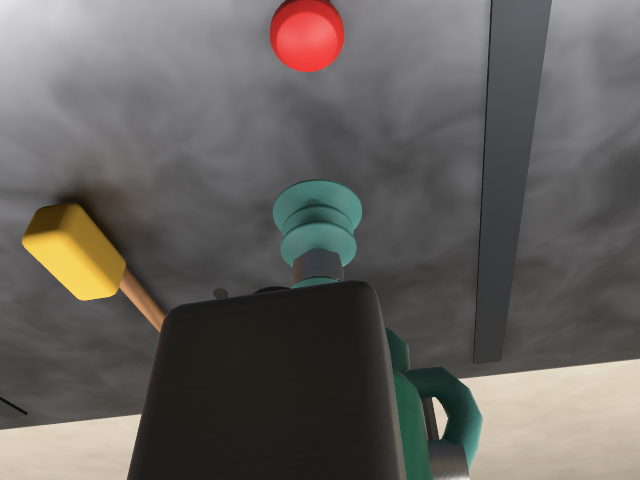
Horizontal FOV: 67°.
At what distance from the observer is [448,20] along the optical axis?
20.8 centimetres

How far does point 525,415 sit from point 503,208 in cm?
280.9

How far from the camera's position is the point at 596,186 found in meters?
0.282

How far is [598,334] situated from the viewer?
1.345 ft

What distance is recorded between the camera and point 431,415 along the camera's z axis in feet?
4.222

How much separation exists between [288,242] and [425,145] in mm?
158

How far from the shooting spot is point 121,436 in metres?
2.814

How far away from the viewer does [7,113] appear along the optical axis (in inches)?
9.36

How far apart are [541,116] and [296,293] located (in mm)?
224

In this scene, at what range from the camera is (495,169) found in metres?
0.267

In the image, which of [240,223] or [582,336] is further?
[582,336]

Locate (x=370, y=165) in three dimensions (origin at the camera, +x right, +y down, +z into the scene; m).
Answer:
(0.028, -0.041, 0.267)

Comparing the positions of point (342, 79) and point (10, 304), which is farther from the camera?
point (10, 304)

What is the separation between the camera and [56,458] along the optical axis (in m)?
3.075

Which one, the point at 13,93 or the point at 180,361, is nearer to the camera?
the point at 180,361

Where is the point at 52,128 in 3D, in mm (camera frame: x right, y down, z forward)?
(-135, -56, 245)

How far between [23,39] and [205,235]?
0.140 meters

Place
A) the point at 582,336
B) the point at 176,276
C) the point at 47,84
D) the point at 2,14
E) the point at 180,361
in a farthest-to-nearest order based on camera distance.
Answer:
1. the point at 582,336
2. the point at 176,276
3. the point at 47,84
4. the point at 2,14
5. the point at 180,361

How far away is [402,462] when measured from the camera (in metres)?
0.062

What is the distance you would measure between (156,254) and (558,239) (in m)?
0.265

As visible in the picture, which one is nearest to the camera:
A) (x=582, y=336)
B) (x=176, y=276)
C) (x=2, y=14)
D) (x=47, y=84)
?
(x=2, y=14)

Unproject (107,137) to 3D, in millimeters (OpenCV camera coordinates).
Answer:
(-110, -53, 250)

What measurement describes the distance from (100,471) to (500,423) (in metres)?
2.631
